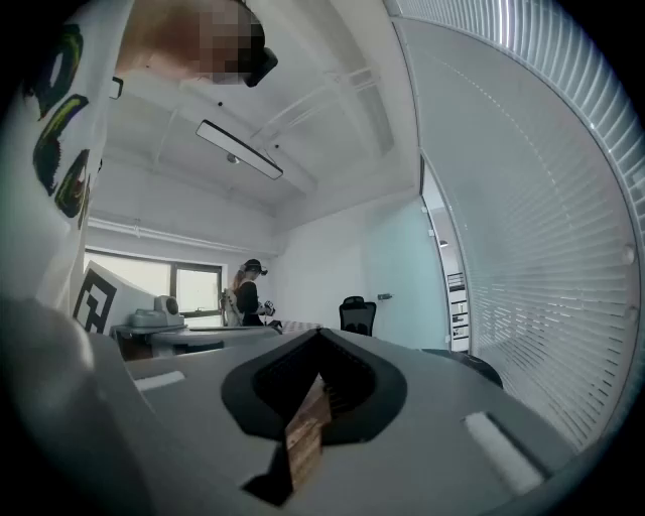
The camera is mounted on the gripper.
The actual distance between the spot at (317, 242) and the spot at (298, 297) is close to 112 cm.
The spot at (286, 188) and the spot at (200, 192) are 164 cm apart.
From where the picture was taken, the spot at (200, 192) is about 205 cm away.
